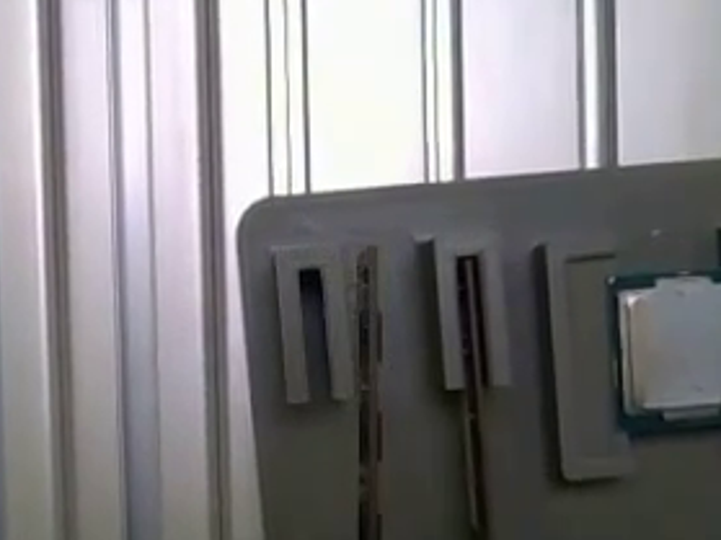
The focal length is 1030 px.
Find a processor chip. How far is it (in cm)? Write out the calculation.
Pixel: (686, 324)
Endpoints: (683, 271), (691, 426)
Size in pixels = √((691 - 683)² + (426 - 271)²) = 155 px
Physical size ≈ 3.7 cm
Depth = focal length · physical size / size in pixels = 1030 · 3.7 / 155 = 24.6 cm
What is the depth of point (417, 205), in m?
0.251
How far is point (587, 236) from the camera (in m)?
0.249
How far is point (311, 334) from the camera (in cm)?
24.7
